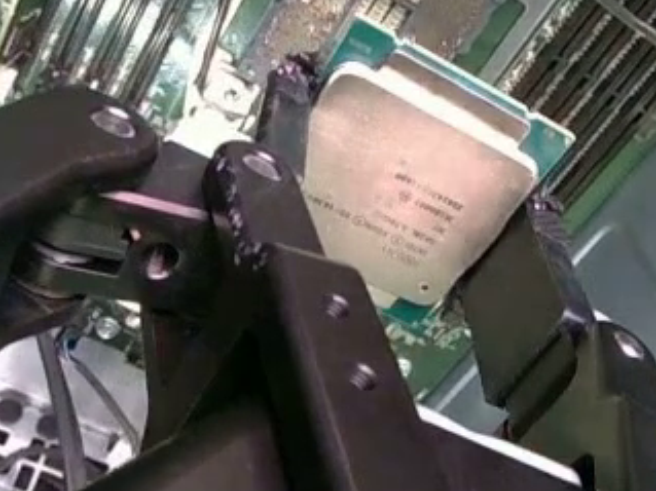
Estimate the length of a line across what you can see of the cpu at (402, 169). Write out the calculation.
Actual span ~ 4.2 cm
Edge pixels: (309, 114), (502, 228)
Apparent span = sqrt((502 - 309)**2 + (228 - 114)**2) = 224 px
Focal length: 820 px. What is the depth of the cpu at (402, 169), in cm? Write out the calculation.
Depth = focal length * actual span / apparent span = 820 * 4.2 / 224 = 15.4 cm
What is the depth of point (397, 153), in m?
0.142
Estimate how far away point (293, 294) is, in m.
0.085
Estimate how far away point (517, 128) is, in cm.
14.6
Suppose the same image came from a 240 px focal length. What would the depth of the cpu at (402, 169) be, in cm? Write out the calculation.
Depth = focal length * actual span / apparent span = 240 * 4.2 / 224 = 4.5 cm
